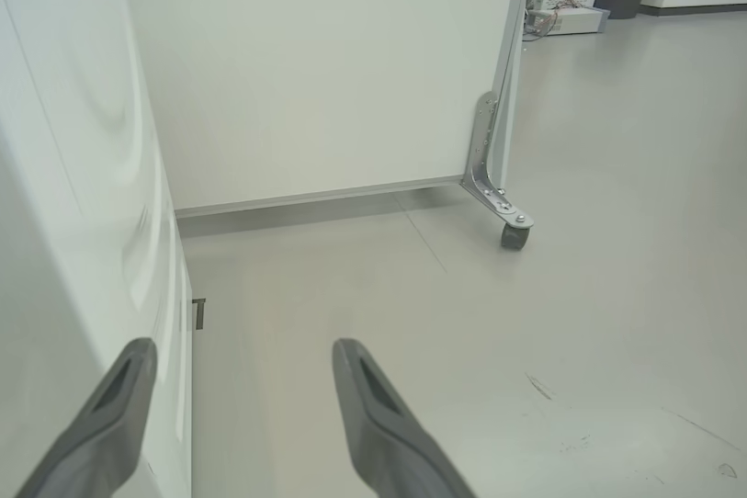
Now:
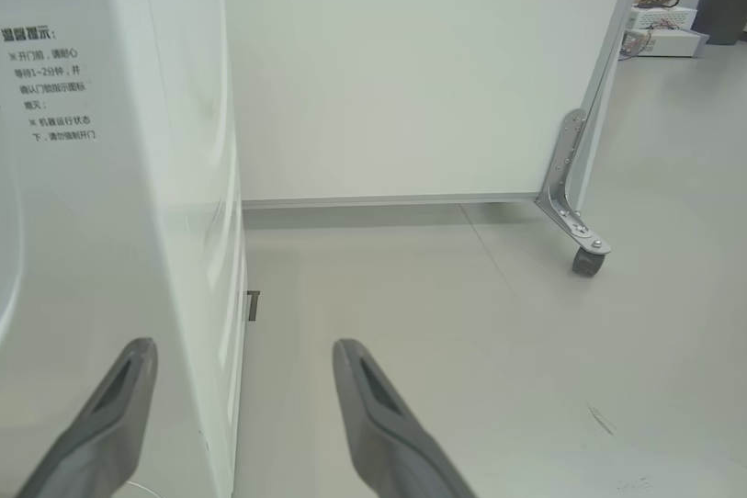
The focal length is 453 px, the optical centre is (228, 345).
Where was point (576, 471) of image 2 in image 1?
[521, 440]
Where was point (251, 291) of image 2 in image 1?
[196, 299]
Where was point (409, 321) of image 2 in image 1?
[353, 312]
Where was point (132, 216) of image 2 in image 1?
[24, 245]
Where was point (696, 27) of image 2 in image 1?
[597, 3]
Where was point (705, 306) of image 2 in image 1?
[626, 267]
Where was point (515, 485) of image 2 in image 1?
[466, 461]
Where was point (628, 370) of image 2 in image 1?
[561, 337]
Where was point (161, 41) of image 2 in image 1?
[36, 64]
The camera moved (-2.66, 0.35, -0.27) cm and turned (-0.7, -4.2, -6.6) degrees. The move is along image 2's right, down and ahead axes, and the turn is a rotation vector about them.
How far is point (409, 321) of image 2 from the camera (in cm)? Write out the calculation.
Same point in image 1: (353, 312)
Lens distortion: small
Without the rotation = (353, 312) rotated by (0.7, 4.2, 6.6) degrees = (393, 322)
Disparity in x = 393 - 409 = -16 px
Pixels from centre = 393 - 228 = 165 px
Depth = (focal length · move right - pixels from centre · move ahead) / disparity = (453 · (-2.66) - 165 · (-0.27)) / (-16) = (-1204.98 - (-44.55)) / (-16) = -1160.43 / (-16) = 72.5 cm
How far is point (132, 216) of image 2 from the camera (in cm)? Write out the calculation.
Same point in image 1: (24, 245)
Lens distortion: small
Without the rotation = (24, 245) rotated by (0.7, 4.2, 6.6) degrees = (75, 222)
Disparity in x = 75 - 132 = -57 px
Pixels from centre = 75 - 228 = -153 px
Depth = (focal length · move right - pixels from centre · move ahead) / disparity = (453 · (-2.66) - (-153) · (-0.27)) / (-57) = (-1204.98 - 41.31) / (-57) = -1246.29 / (-57) = 21.9 cm
